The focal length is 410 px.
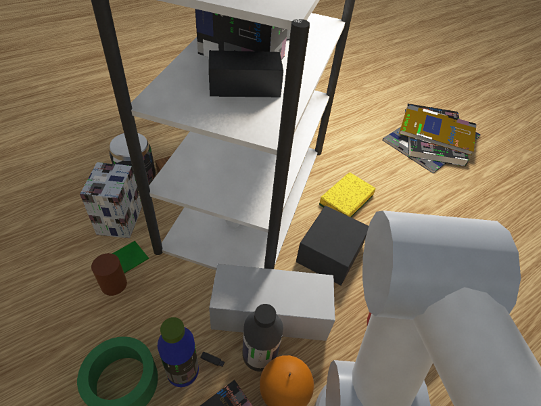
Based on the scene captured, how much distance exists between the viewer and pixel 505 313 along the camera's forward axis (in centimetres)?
34.1

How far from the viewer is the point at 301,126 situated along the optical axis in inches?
31.59

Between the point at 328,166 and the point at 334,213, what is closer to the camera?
the point at 334,213

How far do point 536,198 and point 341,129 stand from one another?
494 millimetres

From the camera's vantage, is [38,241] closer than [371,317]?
No

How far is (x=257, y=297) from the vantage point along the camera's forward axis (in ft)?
2.13

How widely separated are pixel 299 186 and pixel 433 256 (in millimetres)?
585

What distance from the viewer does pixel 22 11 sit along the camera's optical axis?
1389 millimetres

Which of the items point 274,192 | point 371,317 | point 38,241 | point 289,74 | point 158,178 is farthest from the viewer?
point 38,241

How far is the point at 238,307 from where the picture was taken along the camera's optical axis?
2.081 ft

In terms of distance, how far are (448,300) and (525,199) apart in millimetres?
768

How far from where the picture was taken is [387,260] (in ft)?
1.16

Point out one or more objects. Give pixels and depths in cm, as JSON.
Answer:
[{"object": "sponge", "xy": [347, 195], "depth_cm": 88.6}, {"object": "box", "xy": [245, 74], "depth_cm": 54.8}]

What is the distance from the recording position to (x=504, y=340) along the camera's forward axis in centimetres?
32.3

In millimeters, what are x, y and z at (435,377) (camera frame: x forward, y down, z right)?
(663, 286, 269)

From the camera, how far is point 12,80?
111.8 centimetres

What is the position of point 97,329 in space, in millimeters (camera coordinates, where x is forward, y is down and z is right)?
(674, 211, -289)

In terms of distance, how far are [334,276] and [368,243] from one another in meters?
0.35
